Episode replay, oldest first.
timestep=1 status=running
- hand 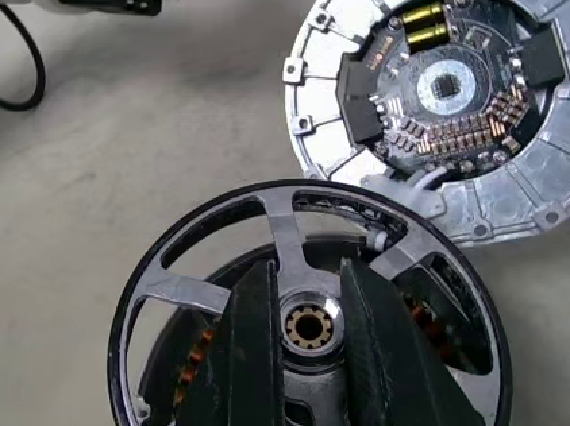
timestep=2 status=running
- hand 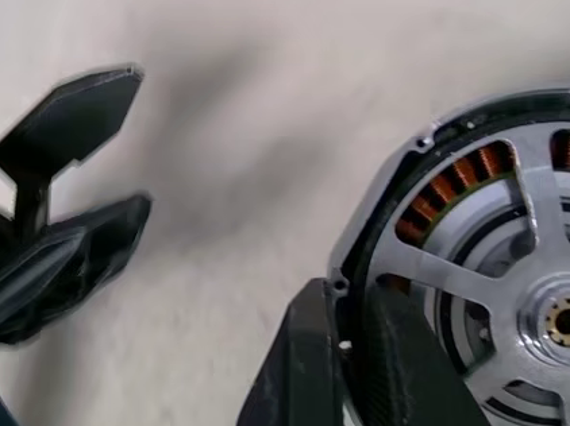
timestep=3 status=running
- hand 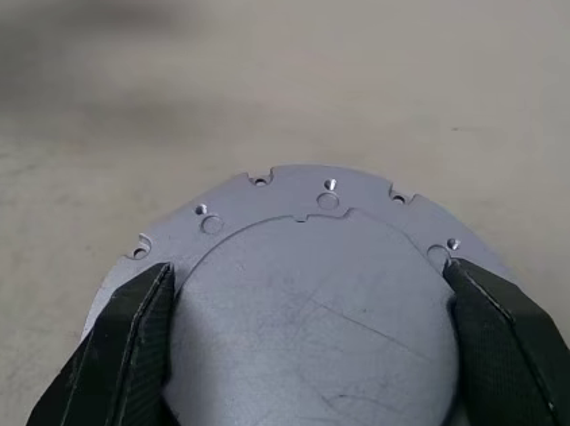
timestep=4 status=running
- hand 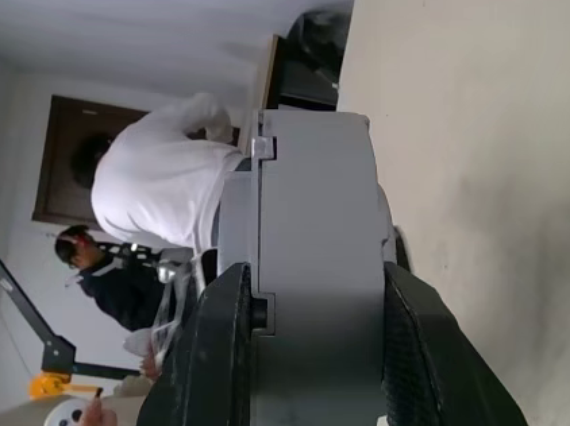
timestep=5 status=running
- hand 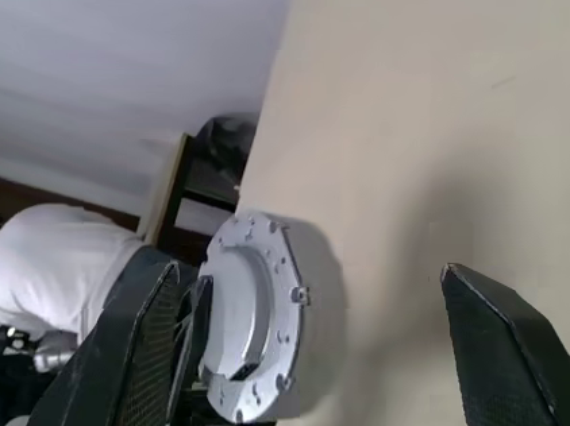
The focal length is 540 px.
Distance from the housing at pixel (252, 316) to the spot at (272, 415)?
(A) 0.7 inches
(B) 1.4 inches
B
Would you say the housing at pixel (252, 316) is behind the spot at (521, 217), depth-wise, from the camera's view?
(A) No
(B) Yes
A
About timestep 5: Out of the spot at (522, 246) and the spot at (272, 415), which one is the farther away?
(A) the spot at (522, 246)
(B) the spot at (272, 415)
A
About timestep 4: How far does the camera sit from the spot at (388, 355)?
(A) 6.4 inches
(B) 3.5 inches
B
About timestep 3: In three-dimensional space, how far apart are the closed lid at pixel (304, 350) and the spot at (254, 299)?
0.5 inches
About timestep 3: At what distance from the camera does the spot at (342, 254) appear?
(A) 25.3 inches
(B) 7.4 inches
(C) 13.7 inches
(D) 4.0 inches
D
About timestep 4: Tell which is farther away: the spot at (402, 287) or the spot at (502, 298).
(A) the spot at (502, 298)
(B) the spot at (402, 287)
A
